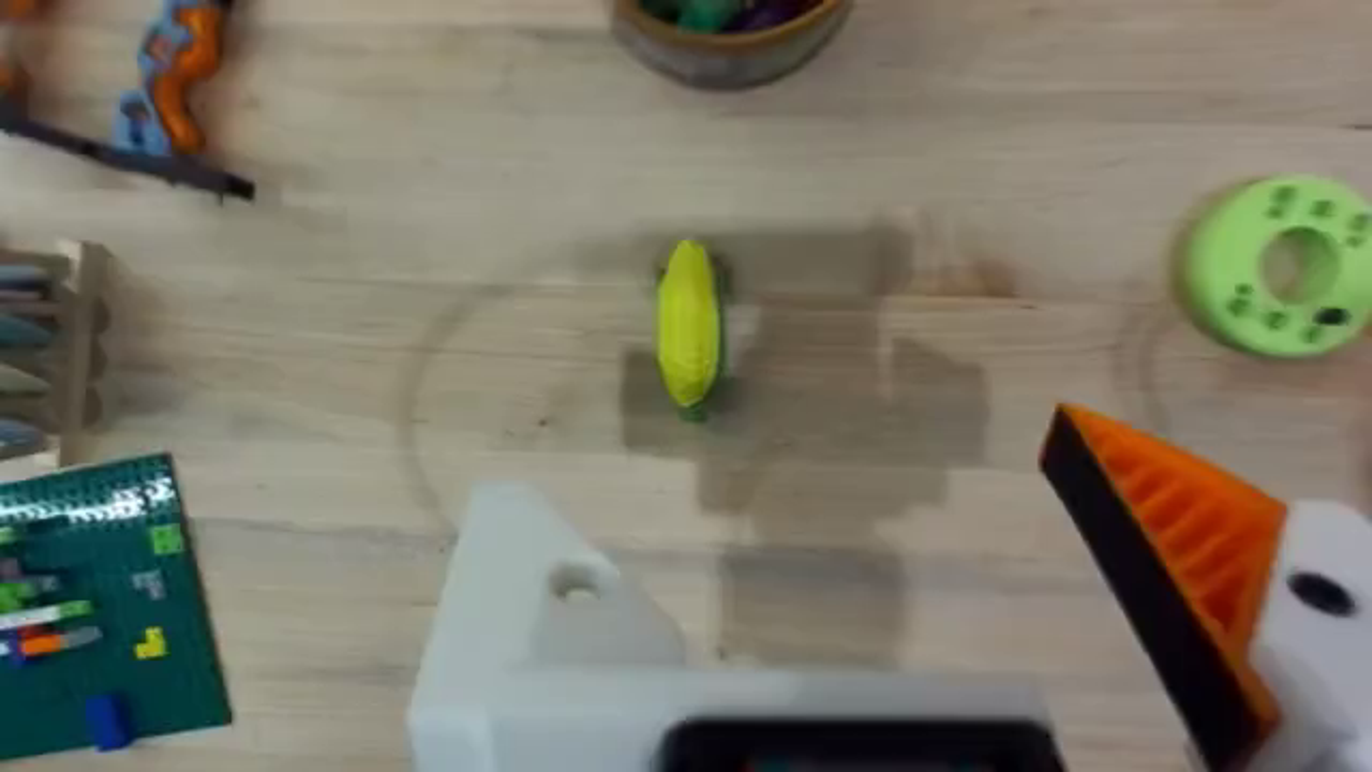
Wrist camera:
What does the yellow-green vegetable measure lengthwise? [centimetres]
The real-world length of the yellow-green vegetable comes to approximately 9.1cm.
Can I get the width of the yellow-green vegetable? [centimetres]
The breadth of the yellow-green vegetable is about 3.5cm.
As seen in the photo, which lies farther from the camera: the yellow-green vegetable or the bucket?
Comparing how far the yellow-green vegetable and the bucket are from the camera, the farther is the yellow-green vegetable.
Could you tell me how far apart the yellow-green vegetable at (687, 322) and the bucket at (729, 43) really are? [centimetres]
The estimated distance from the bucket to the yellow-green vegetable is 13.1cm.
